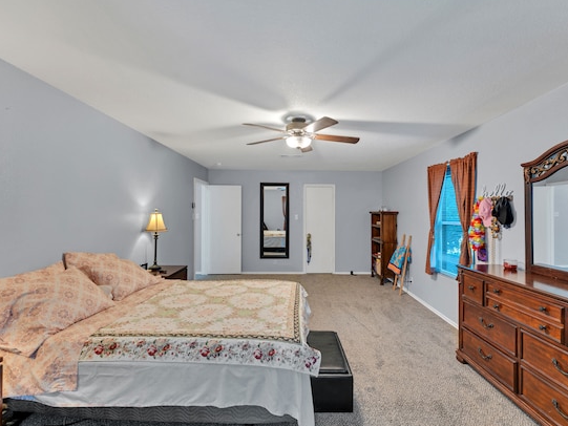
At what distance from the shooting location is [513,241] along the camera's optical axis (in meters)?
2.62

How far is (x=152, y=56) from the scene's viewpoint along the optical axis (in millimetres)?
1854

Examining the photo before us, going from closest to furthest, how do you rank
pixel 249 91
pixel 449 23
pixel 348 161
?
pixel 449 23
pixel 249 91
pixel 348 161

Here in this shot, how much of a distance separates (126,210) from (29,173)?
1193mm

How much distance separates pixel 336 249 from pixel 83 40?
18.4 ft

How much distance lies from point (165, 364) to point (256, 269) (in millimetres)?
4754

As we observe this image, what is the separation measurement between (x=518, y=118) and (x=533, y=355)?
2043 millimetres

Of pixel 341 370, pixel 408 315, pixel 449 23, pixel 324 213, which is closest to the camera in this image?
pixel 449 23

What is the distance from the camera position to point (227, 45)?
67.6 inches

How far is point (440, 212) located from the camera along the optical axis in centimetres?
408

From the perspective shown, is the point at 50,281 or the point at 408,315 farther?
the point at 408,315

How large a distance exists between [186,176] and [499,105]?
179 inches

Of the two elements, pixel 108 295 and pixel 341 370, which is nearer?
pixel 341 370

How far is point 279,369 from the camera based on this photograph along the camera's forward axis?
1695 millimetres

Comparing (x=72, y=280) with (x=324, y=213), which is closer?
(x=72, y=280)

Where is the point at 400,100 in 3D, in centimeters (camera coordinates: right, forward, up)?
(102, 242, 98)

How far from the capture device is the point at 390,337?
3191 mm

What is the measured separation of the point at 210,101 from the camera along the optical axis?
254 centimetres

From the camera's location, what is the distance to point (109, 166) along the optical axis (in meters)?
3.13

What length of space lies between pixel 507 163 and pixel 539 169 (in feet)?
1.42

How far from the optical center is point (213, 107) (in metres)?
2.68

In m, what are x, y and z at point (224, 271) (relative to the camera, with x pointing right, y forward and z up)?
(-1.29, 6.33, -1.28)

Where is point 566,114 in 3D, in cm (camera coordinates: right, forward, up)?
(219, 209, 76)
